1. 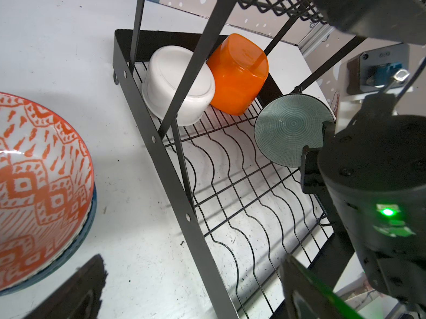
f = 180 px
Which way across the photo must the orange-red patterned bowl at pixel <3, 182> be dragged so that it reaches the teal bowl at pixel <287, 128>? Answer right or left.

right

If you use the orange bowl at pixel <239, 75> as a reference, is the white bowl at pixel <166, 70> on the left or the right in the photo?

left

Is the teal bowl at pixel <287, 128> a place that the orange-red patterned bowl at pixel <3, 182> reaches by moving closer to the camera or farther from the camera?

farther

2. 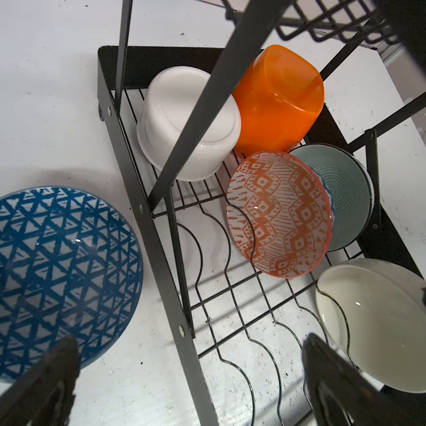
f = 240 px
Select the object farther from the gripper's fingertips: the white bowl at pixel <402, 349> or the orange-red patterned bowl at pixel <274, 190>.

the white bowl

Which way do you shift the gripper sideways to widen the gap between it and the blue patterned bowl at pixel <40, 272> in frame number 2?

right

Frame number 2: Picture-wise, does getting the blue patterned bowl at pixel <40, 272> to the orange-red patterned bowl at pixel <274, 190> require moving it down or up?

up

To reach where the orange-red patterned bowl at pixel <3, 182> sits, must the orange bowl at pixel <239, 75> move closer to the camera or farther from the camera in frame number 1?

closer

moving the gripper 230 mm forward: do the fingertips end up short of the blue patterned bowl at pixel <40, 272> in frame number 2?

no

